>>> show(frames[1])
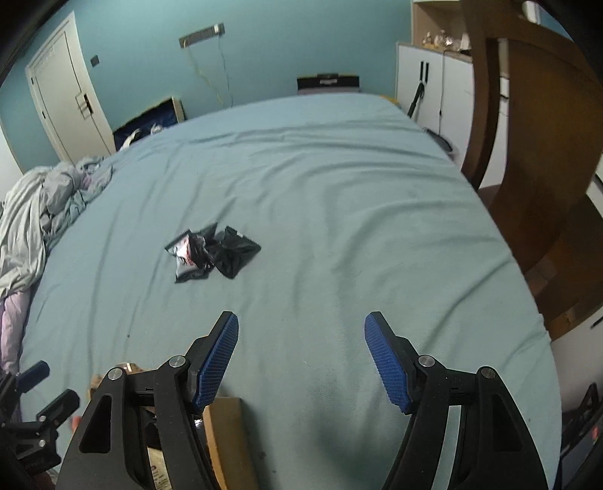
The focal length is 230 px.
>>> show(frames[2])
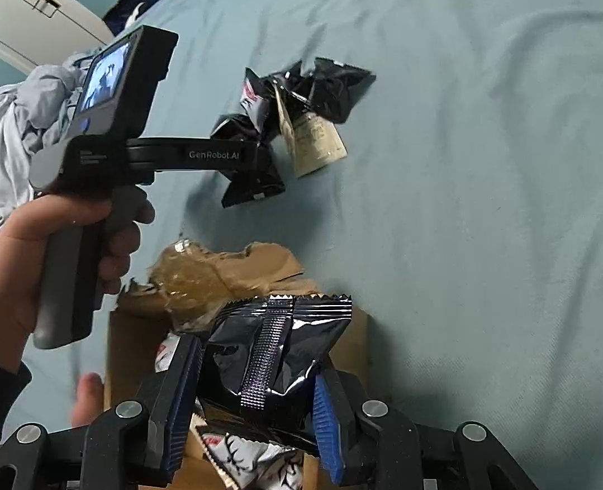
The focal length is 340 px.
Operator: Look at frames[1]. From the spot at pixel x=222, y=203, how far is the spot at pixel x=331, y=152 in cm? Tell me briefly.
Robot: Looks like 25.5 cm.
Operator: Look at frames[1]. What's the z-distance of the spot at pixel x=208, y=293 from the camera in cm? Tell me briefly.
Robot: Depth: 29.5 cm.
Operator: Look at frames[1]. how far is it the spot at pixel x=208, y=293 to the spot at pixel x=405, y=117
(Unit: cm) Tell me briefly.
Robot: roughly 72.9 cm
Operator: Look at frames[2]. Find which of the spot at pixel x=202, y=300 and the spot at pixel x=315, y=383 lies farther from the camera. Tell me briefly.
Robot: Probably the spot at pixel x=202, y=300.
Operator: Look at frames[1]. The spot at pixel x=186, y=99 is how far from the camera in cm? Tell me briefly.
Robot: Around 132.5 cm.
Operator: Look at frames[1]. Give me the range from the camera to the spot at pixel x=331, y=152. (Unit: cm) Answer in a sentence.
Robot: It's about 46.3 cm away.
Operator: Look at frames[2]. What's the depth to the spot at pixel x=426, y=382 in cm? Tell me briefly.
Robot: 18.8 cm, roughly.
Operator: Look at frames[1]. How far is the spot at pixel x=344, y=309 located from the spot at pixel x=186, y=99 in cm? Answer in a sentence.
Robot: I get 189.2 cm.
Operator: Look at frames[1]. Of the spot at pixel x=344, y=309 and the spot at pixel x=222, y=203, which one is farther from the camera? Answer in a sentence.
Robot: The spot at pixel x=222, y=203 lies farther out.
